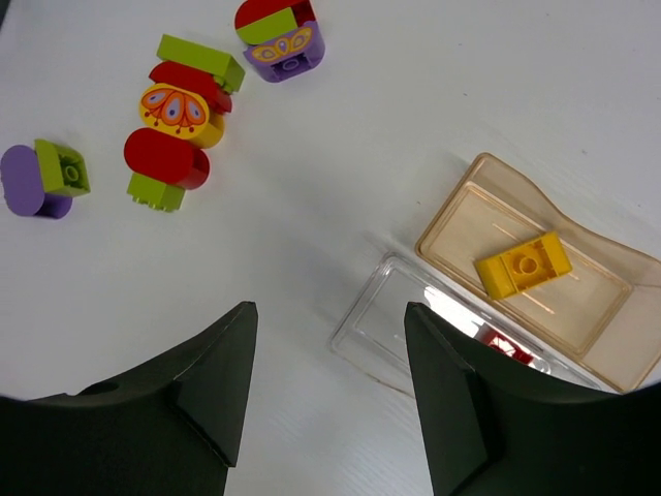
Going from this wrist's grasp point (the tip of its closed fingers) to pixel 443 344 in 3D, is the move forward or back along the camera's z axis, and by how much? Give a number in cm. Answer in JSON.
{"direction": "back", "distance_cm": 4.8}

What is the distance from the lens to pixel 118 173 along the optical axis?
368 millimetres

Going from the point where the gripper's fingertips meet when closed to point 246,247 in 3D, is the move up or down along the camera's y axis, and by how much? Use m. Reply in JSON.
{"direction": "up", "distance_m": 0.026}

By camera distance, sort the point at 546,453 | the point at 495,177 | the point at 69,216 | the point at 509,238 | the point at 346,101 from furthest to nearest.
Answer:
the point at 69,216
the point at 346,101
the point at 509,238
the point at 495,177
the point at 546,453

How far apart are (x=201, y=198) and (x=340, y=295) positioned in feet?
0.484

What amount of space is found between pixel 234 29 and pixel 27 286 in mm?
306

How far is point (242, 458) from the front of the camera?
346 millimetres

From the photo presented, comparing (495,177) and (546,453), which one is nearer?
(546,453)

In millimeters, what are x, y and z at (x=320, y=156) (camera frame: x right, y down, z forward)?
(-15, -81, 341)

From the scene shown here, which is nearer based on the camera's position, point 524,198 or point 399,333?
point 524,198

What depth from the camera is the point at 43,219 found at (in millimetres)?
378

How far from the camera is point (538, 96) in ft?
1.040

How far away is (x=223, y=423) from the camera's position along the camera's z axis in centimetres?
10.4

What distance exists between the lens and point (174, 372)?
0.084 metres

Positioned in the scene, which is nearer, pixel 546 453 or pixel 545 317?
pixel 546 453

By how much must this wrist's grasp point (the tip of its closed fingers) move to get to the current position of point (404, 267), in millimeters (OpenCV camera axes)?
(56, -10, 180)

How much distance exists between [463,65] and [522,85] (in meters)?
0.049

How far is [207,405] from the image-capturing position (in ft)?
0.299

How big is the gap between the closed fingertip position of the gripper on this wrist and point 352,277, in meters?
0.187

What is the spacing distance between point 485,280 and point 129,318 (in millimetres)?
308

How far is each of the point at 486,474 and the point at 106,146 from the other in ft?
1.333

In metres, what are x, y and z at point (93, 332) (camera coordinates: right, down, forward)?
(-0.224, 0.072, 0.368)

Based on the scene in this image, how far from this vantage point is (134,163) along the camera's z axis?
0.332 metres

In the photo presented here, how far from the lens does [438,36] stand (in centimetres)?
32.9

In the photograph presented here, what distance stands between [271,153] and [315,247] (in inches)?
3.52

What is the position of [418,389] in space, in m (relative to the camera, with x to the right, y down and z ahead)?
(0.025, 0.043, 0.128)

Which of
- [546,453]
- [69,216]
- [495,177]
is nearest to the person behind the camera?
[546,453]
